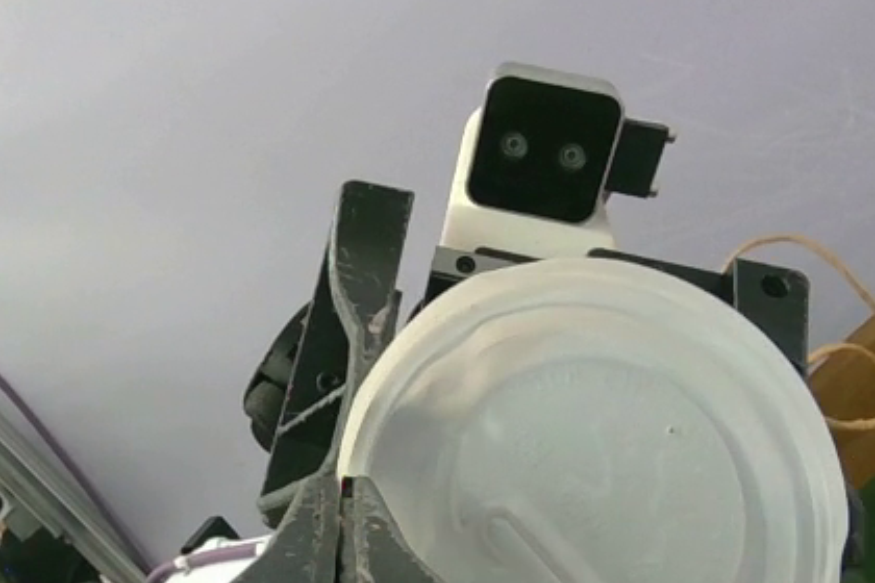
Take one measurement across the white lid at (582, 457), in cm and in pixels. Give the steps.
Real size: about 8.3 cm
Opposite edges: (340, 459), (836, 455)
Size in the image = sqrt((836 - 340)^2 + (459 - 455)^2) = 496 px
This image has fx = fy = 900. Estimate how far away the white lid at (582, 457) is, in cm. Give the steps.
Distance = focal length * real size / size in the image = 900 * 8.3 / 496 = 15.1 cm
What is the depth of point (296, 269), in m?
0.81
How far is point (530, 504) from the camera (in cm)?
15.4
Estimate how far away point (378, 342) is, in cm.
20.8
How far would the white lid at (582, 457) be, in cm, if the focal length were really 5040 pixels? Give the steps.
Distance = focal length * real size / size in the image = 5040 * 8.3 / 496 = 84.3 cm
